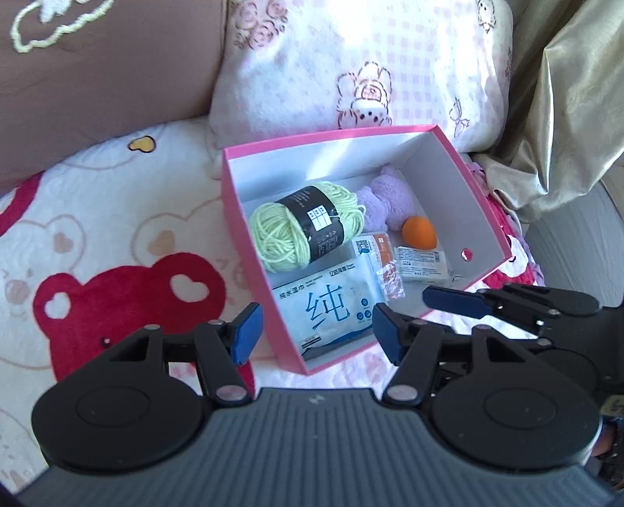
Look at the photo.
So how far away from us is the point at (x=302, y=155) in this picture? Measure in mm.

Approximately 302 mm.

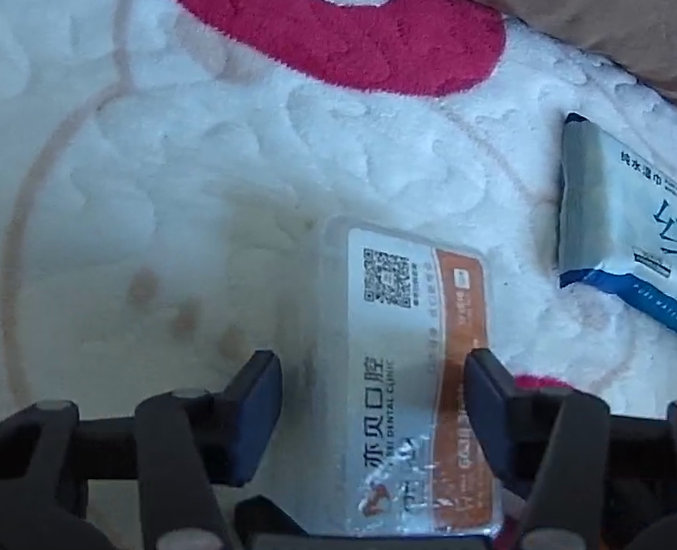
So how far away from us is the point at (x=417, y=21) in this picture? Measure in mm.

Approximately 228 mm.

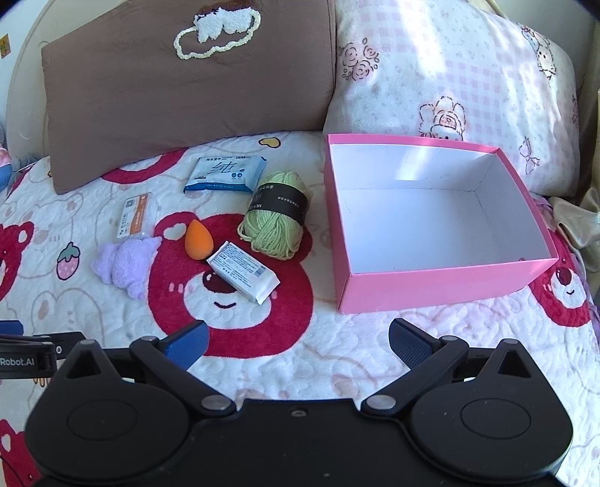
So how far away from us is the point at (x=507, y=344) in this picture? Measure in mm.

Approximately 74 mm.

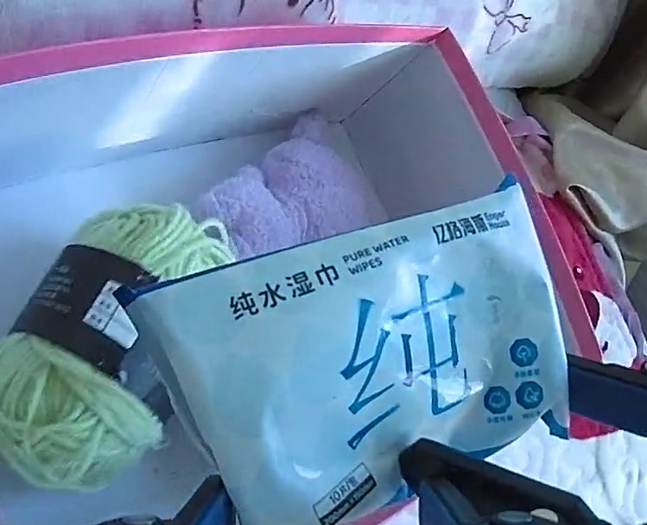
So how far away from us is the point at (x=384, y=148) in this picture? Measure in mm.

Approximately 393 mm.

